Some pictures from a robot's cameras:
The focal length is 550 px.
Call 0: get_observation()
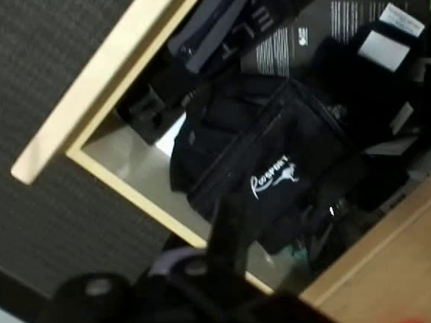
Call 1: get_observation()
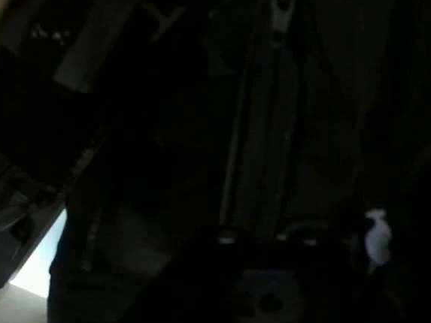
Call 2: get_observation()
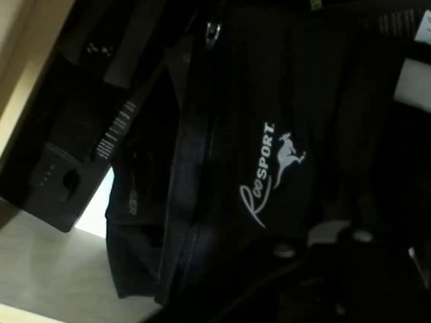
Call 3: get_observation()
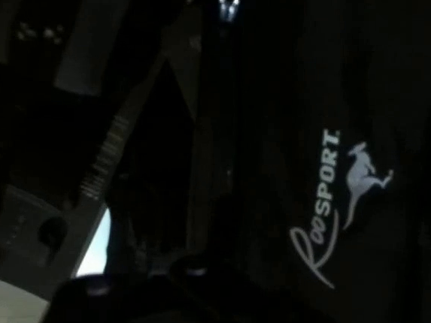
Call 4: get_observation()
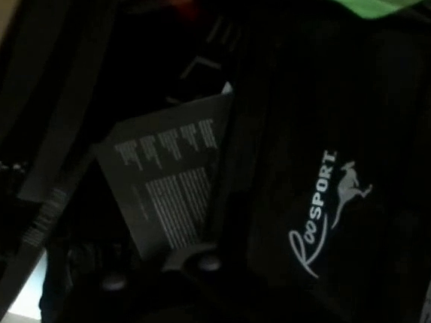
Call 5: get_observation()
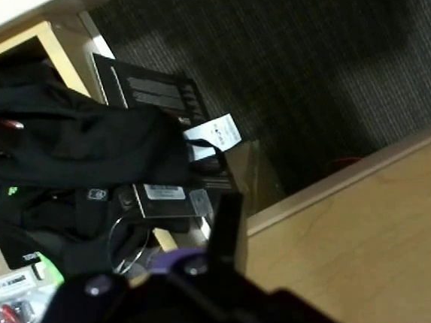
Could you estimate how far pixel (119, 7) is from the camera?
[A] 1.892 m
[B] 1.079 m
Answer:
B
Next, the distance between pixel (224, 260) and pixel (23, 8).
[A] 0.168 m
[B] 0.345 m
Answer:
B
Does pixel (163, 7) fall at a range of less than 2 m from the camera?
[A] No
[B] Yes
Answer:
B
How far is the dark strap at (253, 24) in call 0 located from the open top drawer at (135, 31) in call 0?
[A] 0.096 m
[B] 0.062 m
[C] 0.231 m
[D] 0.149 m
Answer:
A
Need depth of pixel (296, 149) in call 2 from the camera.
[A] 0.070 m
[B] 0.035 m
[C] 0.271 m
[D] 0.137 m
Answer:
C
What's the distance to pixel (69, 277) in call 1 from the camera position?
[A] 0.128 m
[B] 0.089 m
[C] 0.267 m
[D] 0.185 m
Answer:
C
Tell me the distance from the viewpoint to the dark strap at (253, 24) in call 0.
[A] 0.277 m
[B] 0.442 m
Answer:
B
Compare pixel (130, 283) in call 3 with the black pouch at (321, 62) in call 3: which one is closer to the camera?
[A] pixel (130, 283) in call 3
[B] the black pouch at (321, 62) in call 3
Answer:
A
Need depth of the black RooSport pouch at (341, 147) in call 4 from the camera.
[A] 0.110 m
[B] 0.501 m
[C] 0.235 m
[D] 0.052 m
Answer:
C
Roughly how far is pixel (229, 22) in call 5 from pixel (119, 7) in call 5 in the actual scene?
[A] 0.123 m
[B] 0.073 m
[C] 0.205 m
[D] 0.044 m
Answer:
C
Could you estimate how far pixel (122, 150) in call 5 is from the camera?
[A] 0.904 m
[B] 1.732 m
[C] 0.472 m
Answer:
C
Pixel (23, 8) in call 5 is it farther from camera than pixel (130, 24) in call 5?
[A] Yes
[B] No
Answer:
B
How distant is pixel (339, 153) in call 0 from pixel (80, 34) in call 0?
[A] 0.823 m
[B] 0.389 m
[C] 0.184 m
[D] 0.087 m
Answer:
A
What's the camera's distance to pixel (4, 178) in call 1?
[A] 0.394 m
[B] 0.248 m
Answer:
B
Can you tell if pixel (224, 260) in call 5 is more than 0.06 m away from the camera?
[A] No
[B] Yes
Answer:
B
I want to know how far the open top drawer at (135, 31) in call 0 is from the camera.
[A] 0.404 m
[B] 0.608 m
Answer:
A
